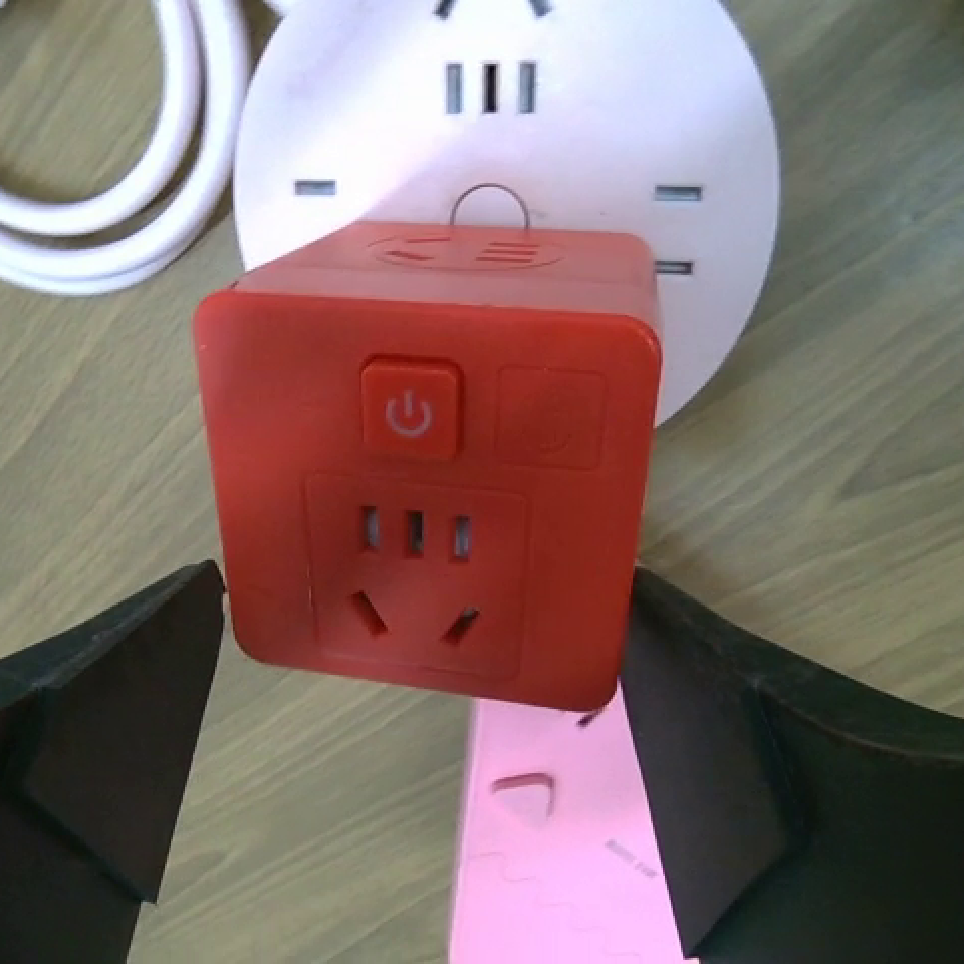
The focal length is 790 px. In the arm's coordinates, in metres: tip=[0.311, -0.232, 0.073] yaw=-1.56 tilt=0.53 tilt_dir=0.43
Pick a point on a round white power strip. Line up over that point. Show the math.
Round white power strip: at (621, 115)
Where the gripper would land: (414, 578)
Gap right in the image ≈ 0.031 m
Gap up in the image ≈ 0.080 m
Image right, in the arm's axes = (cos(yaw), sin(yaw)) = (cos(-1.56), sin(-1.56)) = (0.011, -1.000)
Image up, in the arm's axes = (-sin(yaw), cos(yaw)) = (1.000, 0.011)
Move = gap right × image right + gap up × image up = 0.031 × (0.011, -1.000) + 0.080 × (1.000, 0.011) = (0.080, -0.030) m
New position = tip + move = (0.311, -0.232) + (0.080, -0.030) = (0.391, -0.262) m
Distance to move = √(0.080² + (-0.030)²) = 0.085 m
Lined up before the move (within 0.02 m)? 0.085 ≥ 0.02, so no
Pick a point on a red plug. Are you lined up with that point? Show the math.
Red plug: at (428, 396)
Where the gripper would land: (414, 578)
Gap right in the image ≈ 0.012 m
Gap up in the image ≈ 0.046 m
Image right, in the arm's axes = (cos(yaw), sin(yaw)) = (cos(-1.56), sin(-1.56)) = (0.011, -1.000)
Image up, in the arm's axes = (-sin(yaw), cos(yaw)) = (1.000, 0.011)
Move = gap right × image right + gap up × image up = 0.012 × (0.011, -1.000) + 0.046 × (1.000, 0.011) = (0.046, -0.011) m
New position = tip + move = (0.311, -0.232) + (0.046, -0.011) = (0.357, -0.243) m
Distance to move = √(0.046² + (-0.011)²) = 0.047 m
Lined up (within 0.02 m)? 0.047 ≥ 0.02, so no
